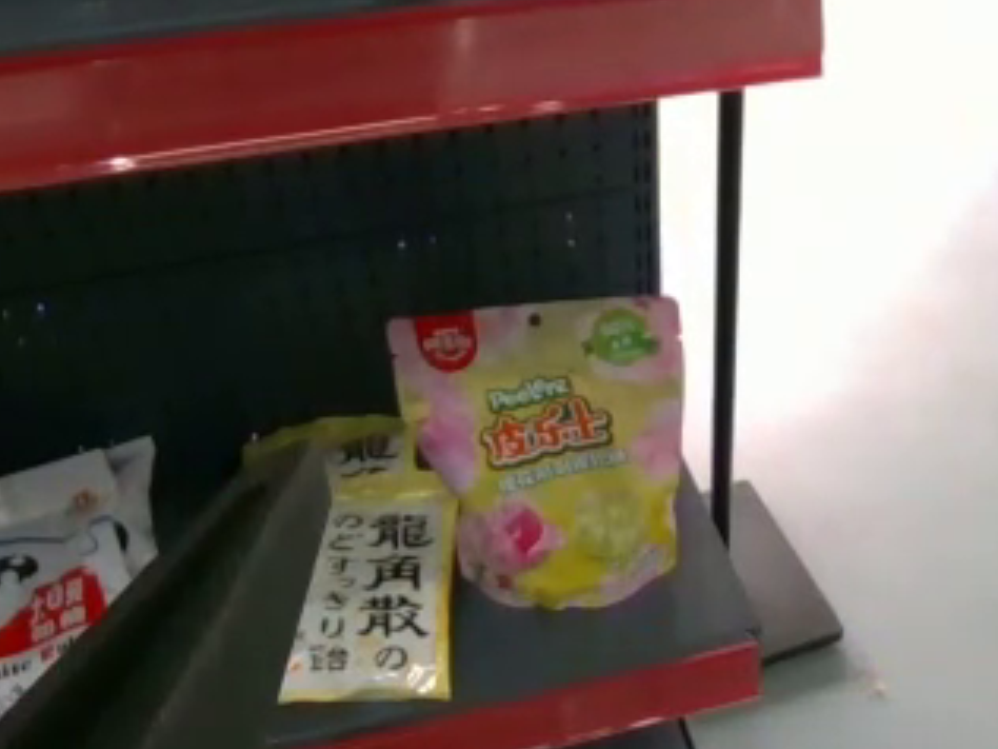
I need the white packet at 7,554 at the yellow packet at 541,387. Do I move it left or right in the picture? right
Direction in the image for moving the yellow packet at 541,387 to the white packet at 7,554? Answer up or down. down
Is the yellow packet at 541,387 too wide to fit between the fingers when they open to 9 cm? Answer yes or no. Yes.
